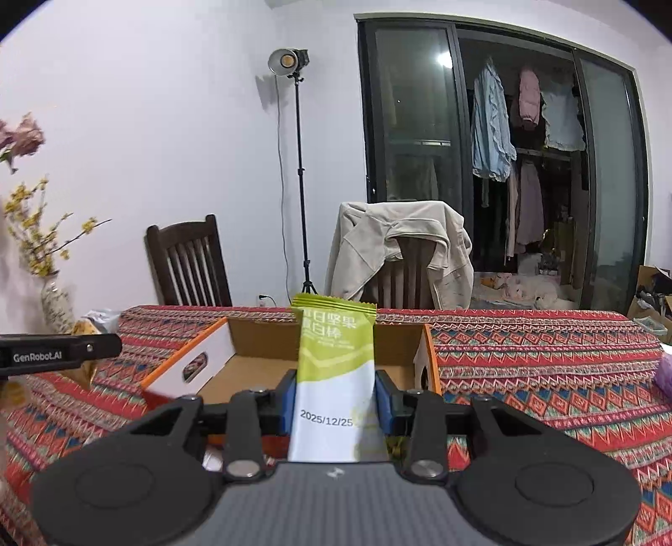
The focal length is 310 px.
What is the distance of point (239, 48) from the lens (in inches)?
47.68

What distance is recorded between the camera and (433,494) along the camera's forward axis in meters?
0.048

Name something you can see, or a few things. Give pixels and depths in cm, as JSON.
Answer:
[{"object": "desk", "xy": [546, 369], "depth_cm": 40.5}, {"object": "open cardboard box", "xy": [252, 361], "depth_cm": 50.0}, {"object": "green-and-white snack bar", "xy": [336, 369], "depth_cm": 13.2}]

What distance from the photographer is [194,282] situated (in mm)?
1077

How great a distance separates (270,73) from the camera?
4.946 ft

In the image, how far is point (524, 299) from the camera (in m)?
2.578

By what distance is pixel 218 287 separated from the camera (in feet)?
4.031

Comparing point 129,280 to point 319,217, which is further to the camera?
point 319,217

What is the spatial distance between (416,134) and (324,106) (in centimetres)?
62.0

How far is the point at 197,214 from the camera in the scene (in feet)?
3.651

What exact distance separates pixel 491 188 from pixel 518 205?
0.329 metres

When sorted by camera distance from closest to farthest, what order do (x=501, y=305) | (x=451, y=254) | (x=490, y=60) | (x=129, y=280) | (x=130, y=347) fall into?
1. (x=130, y=347)
2. (x=129, y=280)
3. (x=451, y=254)
4. (x=490, y=60)
5. (x=501, y=305)

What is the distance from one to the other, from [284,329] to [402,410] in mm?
402

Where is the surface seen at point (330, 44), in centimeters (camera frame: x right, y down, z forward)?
(-4.4, -166.0, 149.7)

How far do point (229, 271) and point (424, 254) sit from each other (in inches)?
33.60

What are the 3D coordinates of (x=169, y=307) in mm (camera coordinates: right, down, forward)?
(-470, 12, 785)

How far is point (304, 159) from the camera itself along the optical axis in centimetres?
172.1

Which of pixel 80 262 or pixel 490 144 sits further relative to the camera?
pixel 490 144
